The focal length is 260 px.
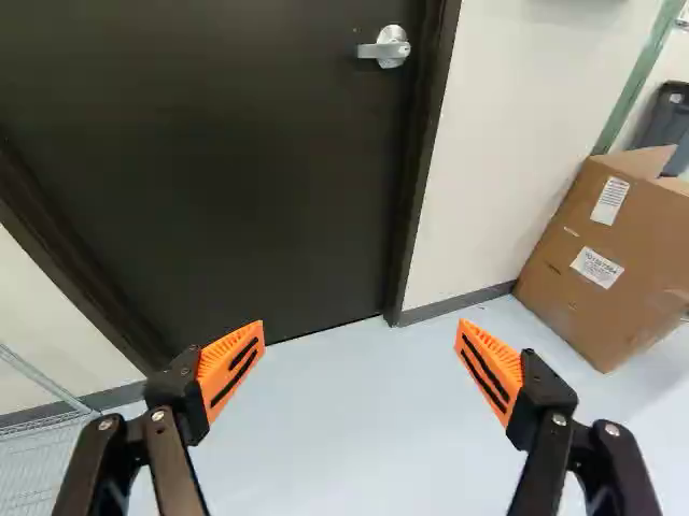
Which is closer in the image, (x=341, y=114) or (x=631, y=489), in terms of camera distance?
(x=631, y=489)

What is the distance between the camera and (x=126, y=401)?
3.059 feet

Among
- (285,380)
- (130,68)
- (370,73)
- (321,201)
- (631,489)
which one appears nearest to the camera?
(631,489)

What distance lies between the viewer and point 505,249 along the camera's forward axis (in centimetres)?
114.6

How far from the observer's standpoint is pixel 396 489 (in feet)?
2.517

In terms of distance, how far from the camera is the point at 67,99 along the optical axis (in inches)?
19.75

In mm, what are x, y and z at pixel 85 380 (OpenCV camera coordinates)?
(-905, 372, 843)

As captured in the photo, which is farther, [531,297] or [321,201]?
[531,297]

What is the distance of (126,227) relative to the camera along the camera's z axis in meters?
0.681

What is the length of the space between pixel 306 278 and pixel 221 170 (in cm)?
46.1

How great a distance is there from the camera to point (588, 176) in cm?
92.9

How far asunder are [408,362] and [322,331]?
1.350ft

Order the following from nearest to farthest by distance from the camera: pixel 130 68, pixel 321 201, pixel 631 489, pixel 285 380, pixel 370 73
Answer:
pixel 631 489
pixel 130 68
pixel 370 73
pixel 321 201
pixel 285 380

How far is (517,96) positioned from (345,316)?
99.7 centimetres

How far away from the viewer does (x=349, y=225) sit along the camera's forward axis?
0.898 meters

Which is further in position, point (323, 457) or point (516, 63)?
point (323, 457)

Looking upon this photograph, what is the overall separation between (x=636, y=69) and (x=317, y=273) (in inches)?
49.74

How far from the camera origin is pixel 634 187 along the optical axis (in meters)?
0.806

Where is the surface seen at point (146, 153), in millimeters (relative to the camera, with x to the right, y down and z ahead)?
(-485, -277, 597)

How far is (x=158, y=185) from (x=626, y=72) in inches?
56.27

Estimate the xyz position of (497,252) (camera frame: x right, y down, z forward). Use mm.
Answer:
(646, -82, 1138)

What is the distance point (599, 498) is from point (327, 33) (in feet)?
2.580

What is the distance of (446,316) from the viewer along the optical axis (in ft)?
4.193
